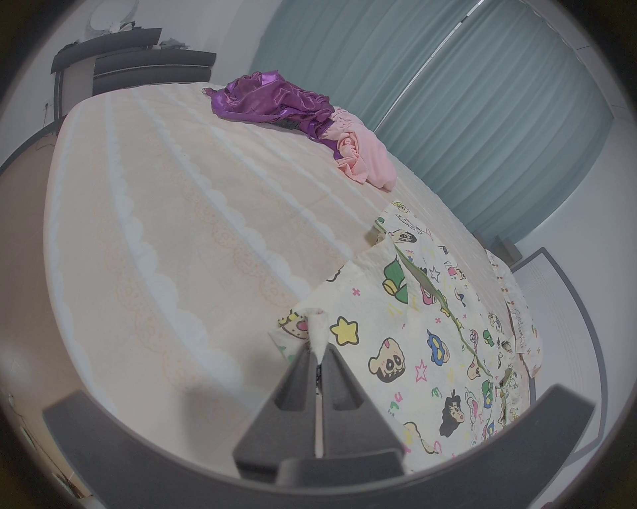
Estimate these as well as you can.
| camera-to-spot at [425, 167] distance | 116.5 cm |
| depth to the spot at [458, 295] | 26.4 cm |
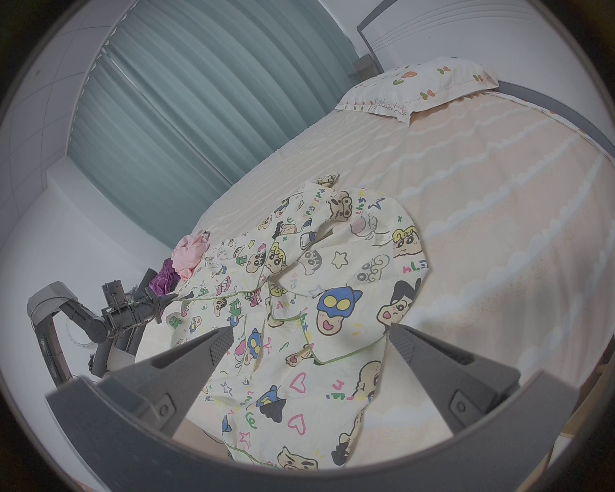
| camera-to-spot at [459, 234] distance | 13.4 cm |
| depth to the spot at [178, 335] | 33.5 cm |
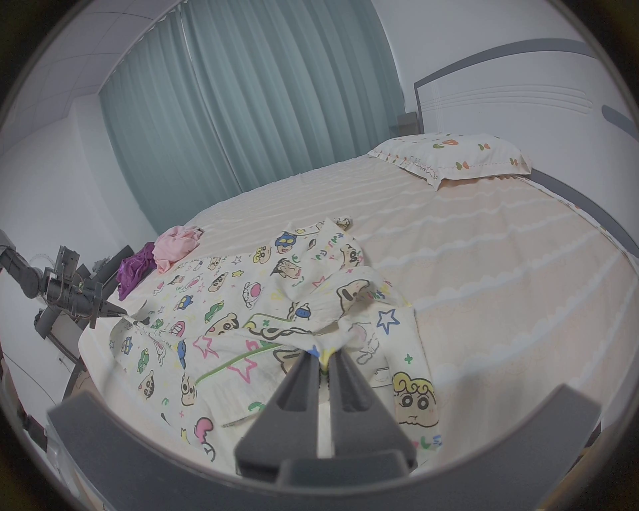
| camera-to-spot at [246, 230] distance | 50.9 cm |
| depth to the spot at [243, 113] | 114.5 cm |
